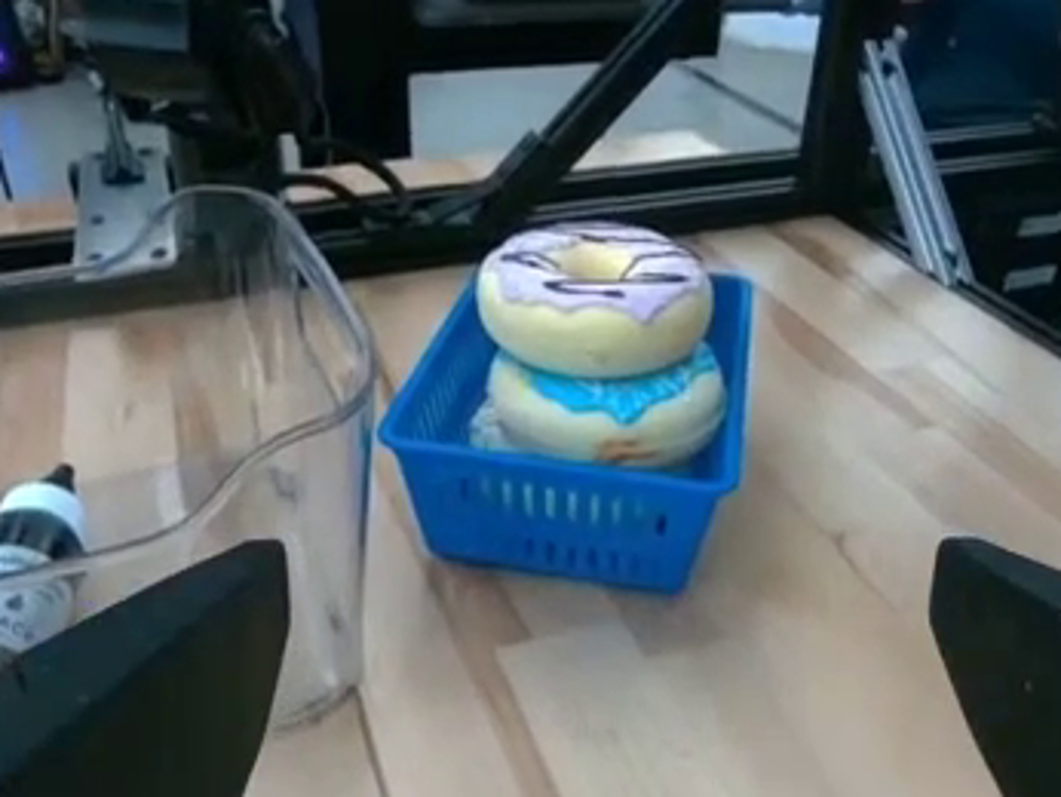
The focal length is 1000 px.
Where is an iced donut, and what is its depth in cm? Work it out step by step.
Pixel: (596, 301)
Edge pixels: (479, 300), (709, 300)
Size in the image = 709 − 479 = 230 px
Real size ≈ 7.7 cm
Depth = focal length × real size ÷ size in the image = 1000 × 7.7 ÷ 230 = 33.5 cm
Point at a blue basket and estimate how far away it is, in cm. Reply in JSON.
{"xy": [602, 525], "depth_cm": 31.7}
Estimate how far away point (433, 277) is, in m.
0.535
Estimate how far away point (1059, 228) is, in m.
0.689
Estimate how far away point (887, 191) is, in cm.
60.6
